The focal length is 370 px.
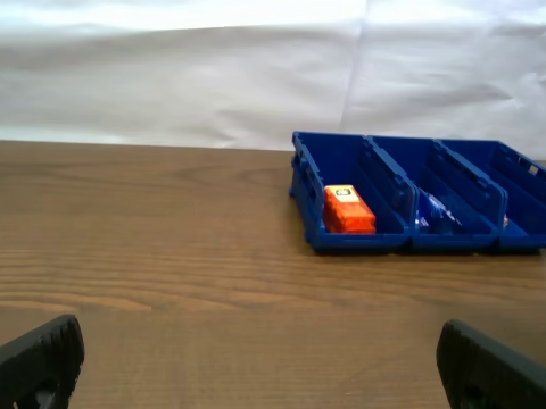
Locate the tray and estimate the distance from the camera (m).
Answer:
(431,210), 0.441 m

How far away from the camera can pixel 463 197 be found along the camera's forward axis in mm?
449

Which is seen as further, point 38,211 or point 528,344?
point 38,211

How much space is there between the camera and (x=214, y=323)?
307 millimetres

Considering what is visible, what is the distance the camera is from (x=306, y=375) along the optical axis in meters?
0.28

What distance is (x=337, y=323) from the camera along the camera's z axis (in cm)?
32.2

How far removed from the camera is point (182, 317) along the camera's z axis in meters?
0.31

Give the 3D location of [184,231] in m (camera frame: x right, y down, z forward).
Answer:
(-0.100, 0.030, 0.411)

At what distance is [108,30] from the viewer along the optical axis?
507 millimetres

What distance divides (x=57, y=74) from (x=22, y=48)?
0.06 metres

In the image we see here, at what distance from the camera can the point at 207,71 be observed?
0.55 m

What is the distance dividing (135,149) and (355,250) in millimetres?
384

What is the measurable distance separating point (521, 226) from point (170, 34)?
0.54m

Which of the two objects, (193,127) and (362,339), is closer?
(362,339)

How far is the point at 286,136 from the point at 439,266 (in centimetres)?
31.9

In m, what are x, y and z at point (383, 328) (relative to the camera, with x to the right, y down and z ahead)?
(0.095, 0.107, 0.323)

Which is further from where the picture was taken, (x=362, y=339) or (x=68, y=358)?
(x=362, y=339)

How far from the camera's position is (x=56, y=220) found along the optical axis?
0.40m
